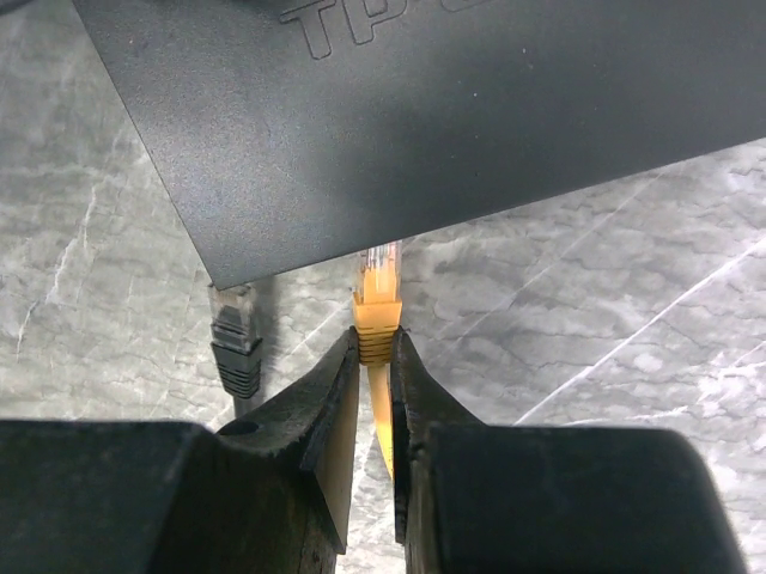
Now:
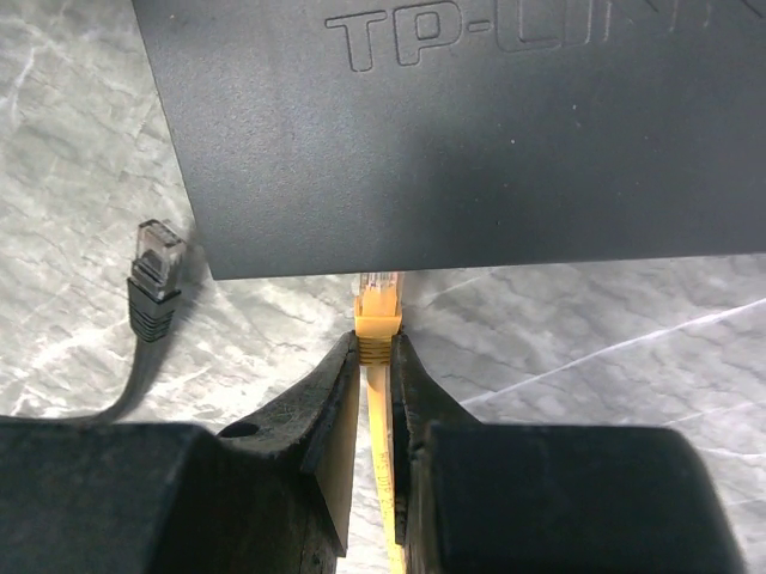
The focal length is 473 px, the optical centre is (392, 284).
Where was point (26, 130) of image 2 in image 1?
[100, 262]
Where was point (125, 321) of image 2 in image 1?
[227, 408]
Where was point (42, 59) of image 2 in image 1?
[103, 193]
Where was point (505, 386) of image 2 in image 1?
[601, 357]
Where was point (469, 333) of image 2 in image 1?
[555, 318]
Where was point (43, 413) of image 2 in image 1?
hidden
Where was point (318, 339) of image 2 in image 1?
hidden
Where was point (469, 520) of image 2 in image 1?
on the gripper
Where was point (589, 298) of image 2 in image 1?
[657, 253]
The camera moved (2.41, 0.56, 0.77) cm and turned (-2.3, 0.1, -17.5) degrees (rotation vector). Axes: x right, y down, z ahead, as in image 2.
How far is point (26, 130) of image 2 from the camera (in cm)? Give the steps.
Same point in image 1: (100, 262)
Lens distortion: small
With the camera's turn undone = (100, 262) rotated by (2.3, -0.1, 17.5) degrees = (120, 155)
Parallax in x = 120 - 26 = 94 px
Pixels from centre = 120 - 392 = -272 px
Depth = (focal length · move right - pixels from centre · move ahead) / parallax = (473 · 2.41 - (-272) · 0.77) / 94 = (1139.93 - (-209.44)) / 94 = 1349.37 / 94 = 14.4 cm
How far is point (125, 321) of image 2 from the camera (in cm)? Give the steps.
Same point in image 1: (227, 408)
Lens distortion: small
With the camera's turn undone = (227, 408) rotated by (2.3, -0.1, 17.5) degrees = (201, 333)
Parallax in x = 201 - 125 = 76 px
Pixels from centre = 201 - 392 = -191 px
Depth = (focal length · move right - pixels from centre · move ahead) / parallax = (473 · 2.41 - (-191) · 0.77) / 76 = (1139.93 - (-147.07)) / 76 = 1287 / 76 = 16.9 cm
